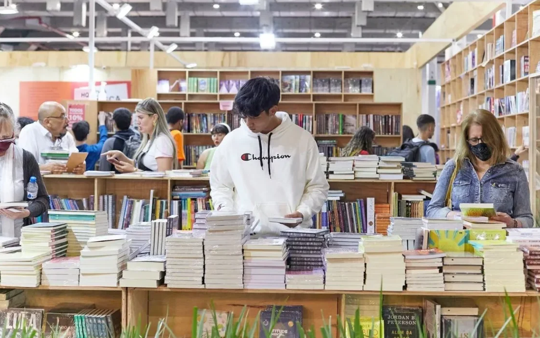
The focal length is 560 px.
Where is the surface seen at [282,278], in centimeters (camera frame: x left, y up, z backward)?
(-5, -46, -237)

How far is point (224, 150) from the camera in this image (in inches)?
118

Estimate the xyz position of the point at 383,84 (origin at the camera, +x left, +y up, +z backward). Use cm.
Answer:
(-225, 168, -1113)

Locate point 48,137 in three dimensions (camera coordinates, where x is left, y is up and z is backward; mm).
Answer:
(1932, 270, -4886)

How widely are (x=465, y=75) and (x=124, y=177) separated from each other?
240 inches

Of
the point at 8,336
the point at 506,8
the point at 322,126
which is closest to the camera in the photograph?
the point at 8,336

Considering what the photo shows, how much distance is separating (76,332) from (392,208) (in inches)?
134

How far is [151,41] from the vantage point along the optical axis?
35.8 feet

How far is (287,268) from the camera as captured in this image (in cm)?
246

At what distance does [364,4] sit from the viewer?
1087cm

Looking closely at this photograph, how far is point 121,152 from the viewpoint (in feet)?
17.0

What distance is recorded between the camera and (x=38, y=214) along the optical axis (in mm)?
3194

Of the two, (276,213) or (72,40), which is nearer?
(276,213)

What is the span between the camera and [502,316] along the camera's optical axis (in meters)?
2.45

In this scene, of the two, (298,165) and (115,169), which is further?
(115,169)

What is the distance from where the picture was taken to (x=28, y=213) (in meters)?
3.08

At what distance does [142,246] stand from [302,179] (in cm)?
92

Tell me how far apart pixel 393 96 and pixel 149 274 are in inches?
371

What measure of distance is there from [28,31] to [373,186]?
44.2ft

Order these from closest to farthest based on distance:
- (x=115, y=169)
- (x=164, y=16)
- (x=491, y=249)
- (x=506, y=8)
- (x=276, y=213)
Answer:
(x=491, y=249) < (x=276, y=213) < (x=115, y=169) < (x=506, y=8) < (x=164, y=16)

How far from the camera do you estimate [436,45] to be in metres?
10.3

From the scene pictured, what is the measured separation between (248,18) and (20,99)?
6.22 meters

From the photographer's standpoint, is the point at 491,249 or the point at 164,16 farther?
the point at 164,16
